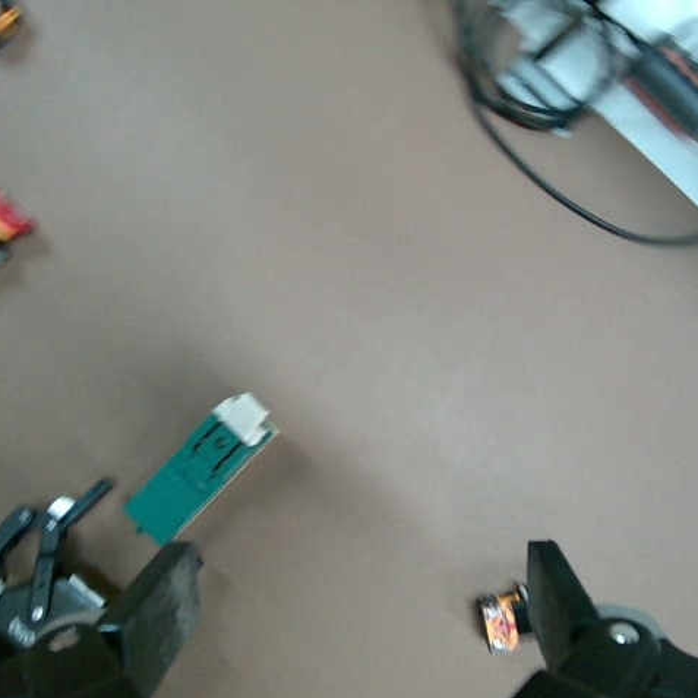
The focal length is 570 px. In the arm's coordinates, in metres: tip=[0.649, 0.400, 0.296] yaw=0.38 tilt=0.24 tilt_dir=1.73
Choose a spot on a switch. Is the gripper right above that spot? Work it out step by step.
Switch: pixel (202, 466)
Going straight down, the gripper lands at: (361, 470)
Offset right in the picture ≈ -0.119 m
Offset up in the picture ≈ 0.008 m
Picture right, in the arm's axes = (cos(yaw), sin(yaw)) = (cos(0.38), sin(0.38)) = (0.929, 0.371)
Picture up, in the arm's axes = (-sin(yaw), cos(yaw)) = (-0.371, 0.929)
Move = offset right × picture right + offset up × picture up = -0.119 × (0.929, 0.371) + 0.008 × (-0.371, 0.929) = (-0.114, -0.037) m
Goal = tip + move = (0.649, 0.400) + (-0.114, -0.037) = (0.535, 0.363) m
Distance to move = √((-0.114)² + (-0.037)²) = 0.120 m
Lined up (within 0.02 m)? 0.120 ≥ 0.02, so no
